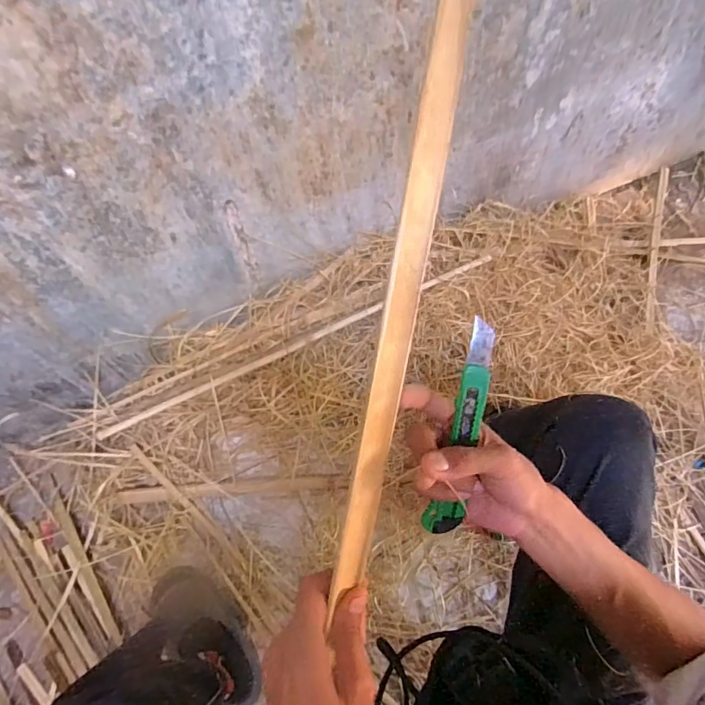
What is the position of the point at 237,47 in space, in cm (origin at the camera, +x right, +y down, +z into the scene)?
(-14.6, -39.6, 72.0)

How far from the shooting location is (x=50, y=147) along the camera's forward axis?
2.380ft

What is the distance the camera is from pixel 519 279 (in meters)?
1.057

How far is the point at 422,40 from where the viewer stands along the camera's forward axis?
2.619 ft

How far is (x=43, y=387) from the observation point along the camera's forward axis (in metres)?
1.025

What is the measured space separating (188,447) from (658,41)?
1.316m

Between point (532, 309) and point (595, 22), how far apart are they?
1.714 feet

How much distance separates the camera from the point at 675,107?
117.4 cm

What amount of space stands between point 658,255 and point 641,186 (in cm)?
31.1

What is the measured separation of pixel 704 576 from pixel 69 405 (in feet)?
4.483

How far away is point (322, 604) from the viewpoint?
30.6 cm

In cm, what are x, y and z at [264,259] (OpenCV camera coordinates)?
(-17.1, -17.5, 102.7)

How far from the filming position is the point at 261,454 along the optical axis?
3.449ft

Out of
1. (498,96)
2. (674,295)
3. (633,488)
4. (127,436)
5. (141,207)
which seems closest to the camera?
(633,488)

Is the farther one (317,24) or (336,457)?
(336,457)

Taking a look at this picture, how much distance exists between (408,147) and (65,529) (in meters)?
1.025

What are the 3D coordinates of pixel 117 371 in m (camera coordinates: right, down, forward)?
(-0.492, 0.057, 1.074)

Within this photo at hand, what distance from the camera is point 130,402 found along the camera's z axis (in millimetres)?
1087

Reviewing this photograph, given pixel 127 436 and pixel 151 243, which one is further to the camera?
pixel 127 436

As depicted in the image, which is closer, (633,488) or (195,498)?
(633,488)

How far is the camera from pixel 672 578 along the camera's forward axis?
2.633ft

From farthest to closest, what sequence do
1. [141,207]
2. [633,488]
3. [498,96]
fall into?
1. [498,96]
2. [141,207]
3. [633,488]

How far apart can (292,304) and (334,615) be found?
2.751 feet
